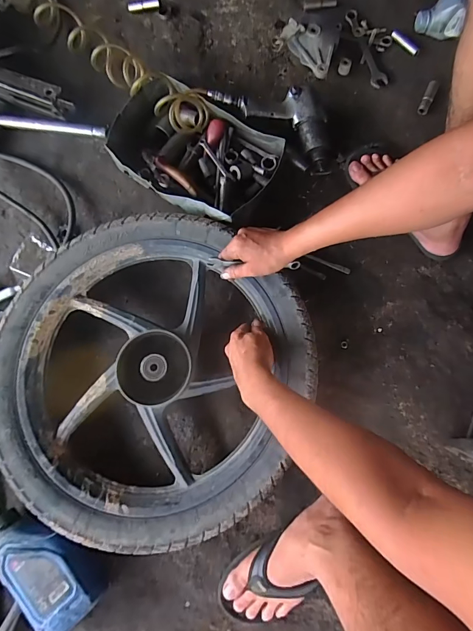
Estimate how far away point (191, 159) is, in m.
0.69
